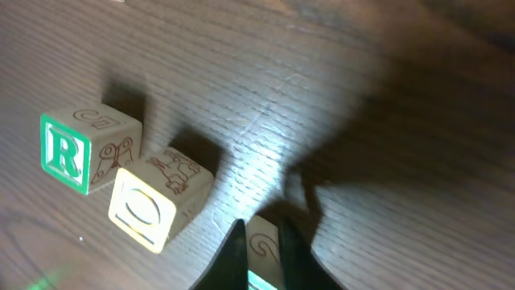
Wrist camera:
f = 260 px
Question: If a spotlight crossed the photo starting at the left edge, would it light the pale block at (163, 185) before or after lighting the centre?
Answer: Before

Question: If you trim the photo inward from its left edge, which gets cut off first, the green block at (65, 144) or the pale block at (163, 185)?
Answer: The green block

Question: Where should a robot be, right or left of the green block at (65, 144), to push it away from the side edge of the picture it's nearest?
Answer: Left

